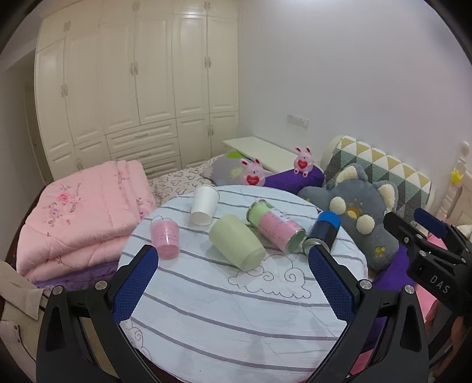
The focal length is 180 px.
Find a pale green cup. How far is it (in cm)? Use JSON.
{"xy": [236, 242], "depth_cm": 32.3}
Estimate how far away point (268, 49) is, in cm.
129.9
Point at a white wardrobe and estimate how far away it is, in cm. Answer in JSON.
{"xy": [136, 88], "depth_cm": 139.7}
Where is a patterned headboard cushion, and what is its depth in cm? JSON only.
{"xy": [383, 168], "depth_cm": 71.4}
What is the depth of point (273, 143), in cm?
173.4
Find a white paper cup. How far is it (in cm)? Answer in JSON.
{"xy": [203, 204], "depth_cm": 43.6}
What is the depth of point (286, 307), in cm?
26.3
